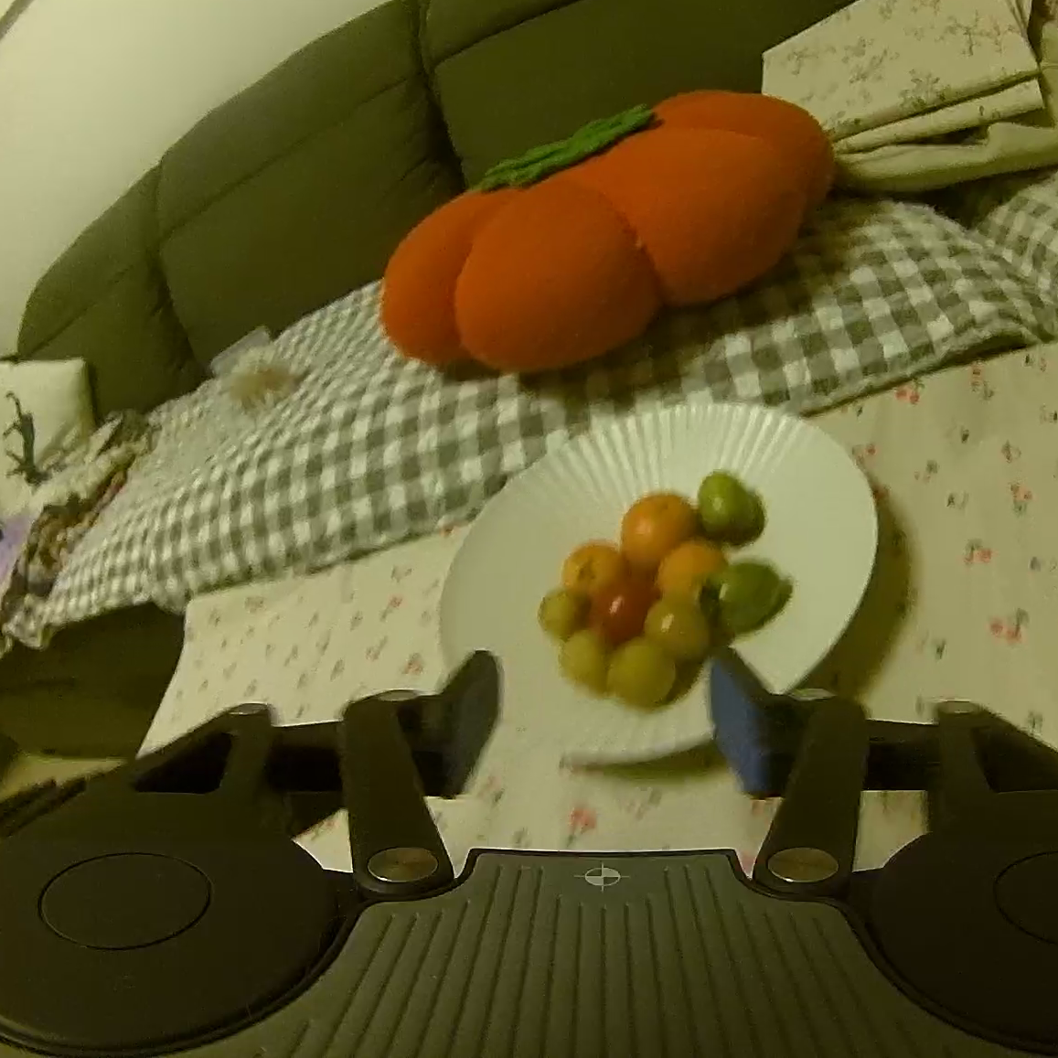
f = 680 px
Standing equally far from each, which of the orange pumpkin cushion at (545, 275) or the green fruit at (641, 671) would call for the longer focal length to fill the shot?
the green fruit
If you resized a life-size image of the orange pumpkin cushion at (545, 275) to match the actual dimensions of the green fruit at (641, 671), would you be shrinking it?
yes
